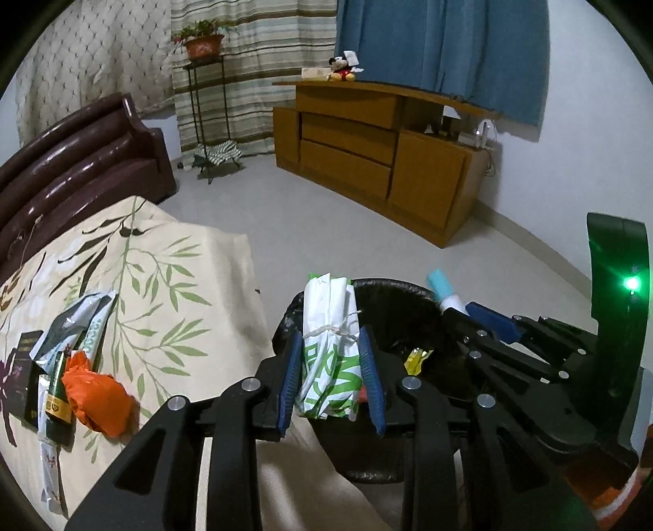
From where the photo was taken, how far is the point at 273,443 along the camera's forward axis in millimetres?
103

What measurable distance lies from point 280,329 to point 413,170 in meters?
0.99

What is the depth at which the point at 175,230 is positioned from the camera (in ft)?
0.71

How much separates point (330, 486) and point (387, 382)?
8.8 cm

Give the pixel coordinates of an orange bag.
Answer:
(98, 396)

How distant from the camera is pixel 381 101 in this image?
87.8 cm

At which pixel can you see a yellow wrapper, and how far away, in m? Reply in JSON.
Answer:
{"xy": [416, 360], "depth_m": 0.327}

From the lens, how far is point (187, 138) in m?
1.67

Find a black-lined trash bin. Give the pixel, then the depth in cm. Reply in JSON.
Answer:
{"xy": [392, 298], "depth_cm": 32.4}

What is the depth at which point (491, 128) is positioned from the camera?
3.337 feet

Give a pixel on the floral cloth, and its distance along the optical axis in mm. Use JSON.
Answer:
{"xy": [172, 286], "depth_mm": 164}

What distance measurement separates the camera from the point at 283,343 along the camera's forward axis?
273mm

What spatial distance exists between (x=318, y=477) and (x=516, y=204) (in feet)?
5.30

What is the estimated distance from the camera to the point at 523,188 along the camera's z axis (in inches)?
41.94

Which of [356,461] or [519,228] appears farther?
[519,228]

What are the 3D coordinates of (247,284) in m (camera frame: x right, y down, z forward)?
(-0.073, 0.009, 0.212)

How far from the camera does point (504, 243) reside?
47.94 inches

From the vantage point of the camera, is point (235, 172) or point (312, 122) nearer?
point (312, 122)

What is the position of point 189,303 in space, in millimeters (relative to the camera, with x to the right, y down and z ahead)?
(-97, 20, 154)

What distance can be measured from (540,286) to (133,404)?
150.7 cm

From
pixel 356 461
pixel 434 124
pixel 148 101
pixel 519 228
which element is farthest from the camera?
pixel 148 101
